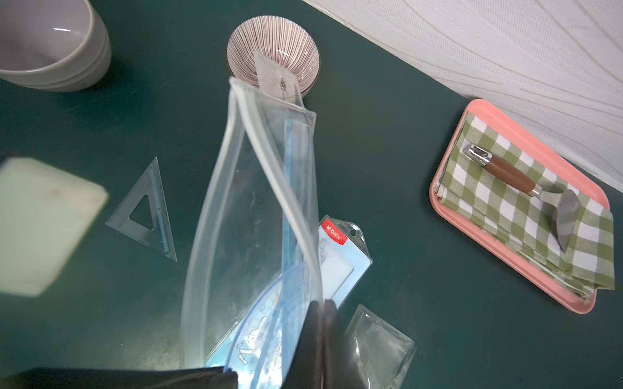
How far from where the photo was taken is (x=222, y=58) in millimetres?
325

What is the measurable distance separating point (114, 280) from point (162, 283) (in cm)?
4.9

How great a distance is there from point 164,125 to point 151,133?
0.058 ft

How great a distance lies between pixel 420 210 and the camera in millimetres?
326

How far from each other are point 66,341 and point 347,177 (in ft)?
1.151

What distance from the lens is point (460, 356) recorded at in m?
0.291

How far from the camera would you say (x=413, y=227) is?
1.044 feet

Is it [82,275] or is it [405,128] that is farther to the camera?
[405,128]

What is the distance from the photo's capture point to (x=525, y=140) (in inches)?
14.47

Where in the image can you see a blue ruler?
(292, 169)

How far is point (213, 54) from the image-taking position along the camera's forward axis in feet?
1.061

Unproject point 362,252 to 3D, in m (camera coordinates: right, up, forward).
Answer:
(0.069, -0.072, 0.293)

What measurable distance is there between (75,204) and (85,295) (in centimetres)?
9.5

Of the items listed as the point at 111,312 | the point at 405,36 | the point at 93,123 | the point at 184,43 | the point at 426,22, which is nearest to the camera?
the point at 111,312

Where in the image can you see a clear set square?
(148,215)

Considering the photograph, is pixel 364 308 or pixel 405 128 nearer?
pixel 364 308

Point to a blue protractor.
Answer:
(269, 309)

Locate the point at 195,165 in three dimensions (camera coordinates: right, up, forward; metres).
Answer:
(-0.150, 0.035, 0.287)

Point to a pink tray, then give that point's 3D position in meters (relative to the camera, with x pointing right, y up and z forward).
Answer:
(433, 196), at (0.181, -0.002, 0.317)

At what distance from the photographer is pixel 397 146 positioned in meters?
0.342

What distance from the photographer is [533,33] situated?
11.51 inches
